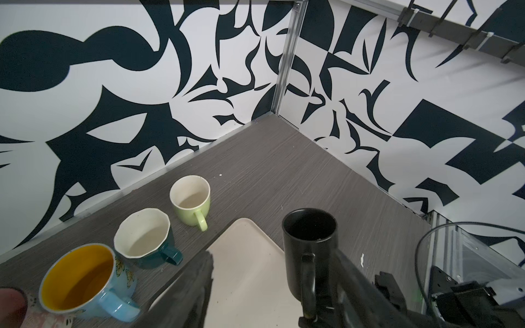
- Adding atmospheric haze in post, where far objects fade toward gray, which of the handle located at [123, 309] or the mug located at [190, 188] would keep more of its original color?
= the handle
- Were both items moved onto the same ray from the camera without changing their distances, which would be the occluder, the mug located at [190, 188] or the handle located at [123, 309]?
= the handle
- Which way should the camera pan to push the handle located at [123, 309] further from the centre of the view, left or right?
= right
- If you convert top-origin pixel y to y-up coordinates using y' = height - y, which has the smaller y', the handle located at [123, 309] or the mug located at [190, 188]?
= the handle
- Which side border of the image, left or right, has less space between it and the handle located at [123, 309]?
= left
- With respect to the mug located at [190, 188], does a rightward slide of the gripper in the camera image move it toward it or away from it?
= away from it
